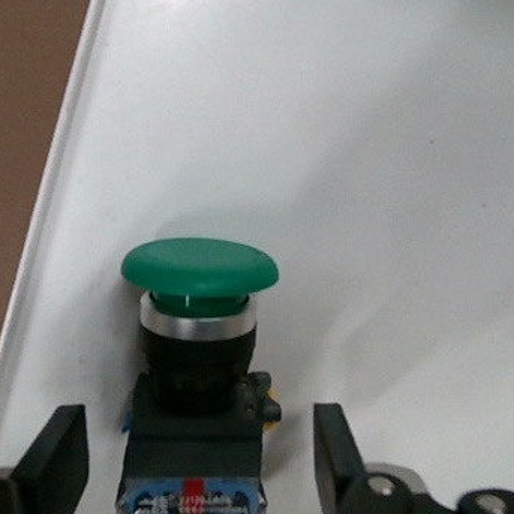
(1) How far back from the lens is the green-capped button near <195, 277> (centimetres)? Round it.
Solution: About 13 centimetres from the camera.
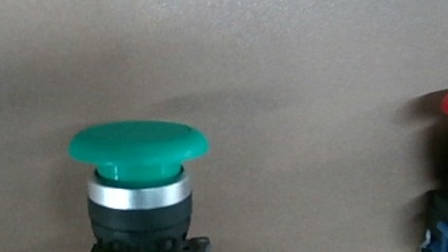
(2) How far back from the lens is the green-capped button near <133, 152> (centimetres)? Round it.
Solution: About 14 centimetres from the camera.
